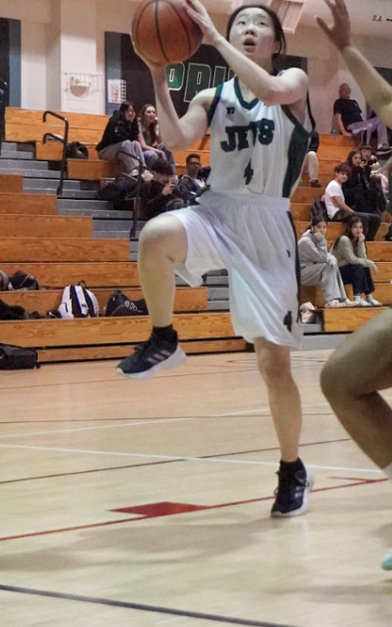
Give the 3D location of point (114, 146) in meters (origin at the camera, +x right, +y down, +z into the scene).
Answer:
(-0.99, -2.03, 16.99)

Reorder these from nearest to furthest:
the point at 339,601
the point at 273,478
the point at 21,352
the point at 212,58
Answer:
the point at 339,601, the point at 273,478, the point at 21,352, the point at 212,58

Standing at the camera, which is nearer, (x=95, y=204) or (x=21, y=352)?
(x=21, y=352)

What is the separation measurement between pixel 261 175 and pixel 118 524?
123cm

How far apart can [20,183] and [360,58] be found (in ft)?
40.0

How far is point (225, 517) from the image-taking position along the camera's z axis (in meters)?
4.51

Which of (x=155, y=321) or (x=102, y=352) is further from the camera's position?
(x=102, y=352)

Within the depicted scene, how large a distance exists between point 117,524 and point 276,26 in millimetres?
1743

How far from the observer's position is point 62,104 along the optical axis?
781 inches

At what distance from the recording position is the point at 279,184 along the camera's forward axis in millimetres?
4689

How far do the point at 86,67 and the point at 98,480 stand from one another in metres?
15.5

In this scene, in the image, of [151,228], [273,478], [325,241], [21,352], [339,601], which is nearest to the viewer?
[339,601]

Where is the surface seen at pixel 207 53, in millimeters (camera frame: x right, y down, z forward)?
(181, -4222, 22453)

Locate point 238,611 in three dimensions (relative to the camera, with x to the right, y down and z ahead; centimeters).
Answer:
(10, 66, 317)

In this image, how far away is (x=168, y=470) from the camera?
568 centimetres

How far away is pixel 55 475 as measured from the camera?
5.59 meters

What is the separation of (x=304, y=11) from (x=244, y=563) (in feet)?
61.1

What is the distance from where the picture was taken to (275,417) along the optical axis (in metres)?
4.62

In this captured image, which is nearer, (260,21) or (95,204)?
(260,21)

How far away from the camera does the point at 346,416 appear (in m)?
3.60

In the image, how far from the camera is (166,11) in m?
4.97

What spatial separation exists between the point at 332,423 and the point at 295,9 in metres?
14.4

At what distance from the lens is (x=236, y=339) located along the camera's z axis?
14.9m
